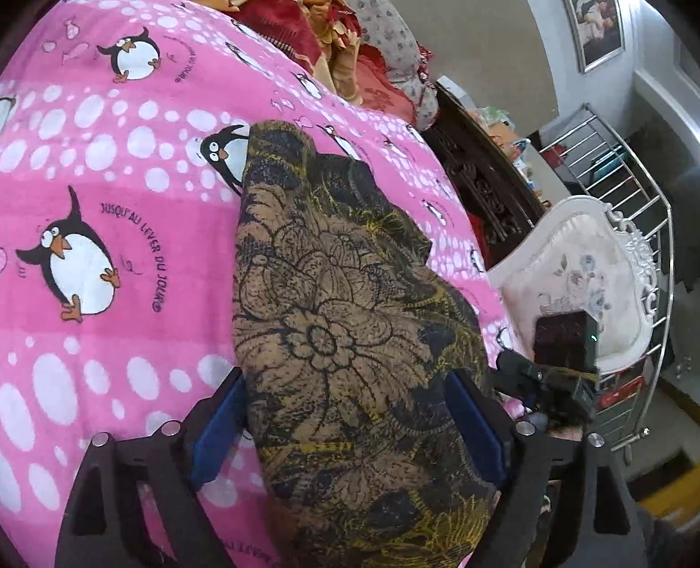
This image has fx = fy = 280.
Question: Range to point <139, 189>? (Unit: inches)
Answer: Roughly 3.6 inches.

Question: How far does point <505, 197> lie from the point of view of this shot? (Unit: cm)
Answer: It's about 95.7 centimeters away.

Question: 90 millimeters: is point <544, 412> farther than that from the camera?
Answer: Yes.

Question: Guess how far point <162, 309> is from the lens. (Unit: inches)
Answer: Depth: 3.3 inches.

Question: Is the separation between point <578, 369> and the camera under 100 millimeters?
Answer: No.

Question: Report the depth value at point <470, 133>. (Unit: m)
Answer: 1.038 meters, roughly.

